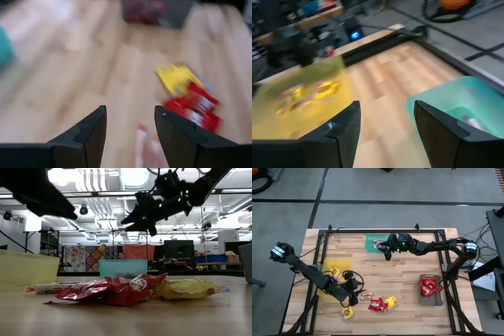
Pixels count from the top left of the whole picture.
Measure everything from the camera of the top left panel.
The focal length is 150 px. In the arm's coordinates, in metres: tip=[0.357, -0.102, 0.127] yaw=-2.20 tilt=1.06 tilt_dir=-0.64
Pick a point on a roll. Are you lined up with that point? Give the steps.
Roll: pixel (141, 145)
Going straight down, the gripper lands at: (121, 161)
Error right in the picture ≈ 0.028 m
Error up in the picture ≈ 0.021 m
Picture right, in the arm's axes = (cos(yaw), sin(yaw)) = (cos(-2.20), sin(-2.20)) = (-0.589, -0.808)
Picture up, in the arm's axes = (-sin(yaw), cos(yaw)) = (0.808, -0.589)
Move = error right × picture right + error up × picture up = 0.028 × (-0.589, -0.808) + 0.021 × (0.808, -0.589) = (0.000, -0.035) m
Target = tip + move = (0.357, -0.102) + (0.000, -0.035) = (0.357, -0.137) m
Distance to move = √(0.000² + (-0.035)²) = 0.035 m
Lined up (within 0.02 m)? 0.035 ≥ 0.02, so no
